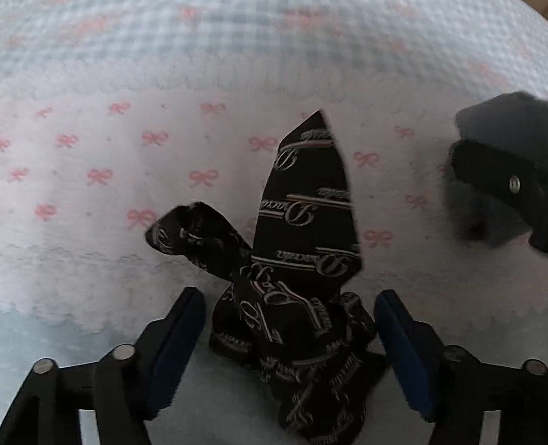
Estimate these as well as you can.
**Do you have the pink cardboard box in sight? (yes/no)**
No

**What's the camera's distance to point x=31, y=199? Reply in plain English.**
It's about 126 millimetres away.

**Quick one: the bedspread at x=94, y=63 nearer the lens than point x=506, y=159? (yes/no)**
No

**At which pixel can you see the black patterned cloth, and how far away, in millimetres?**
x=305, y=289, 90 millimetres

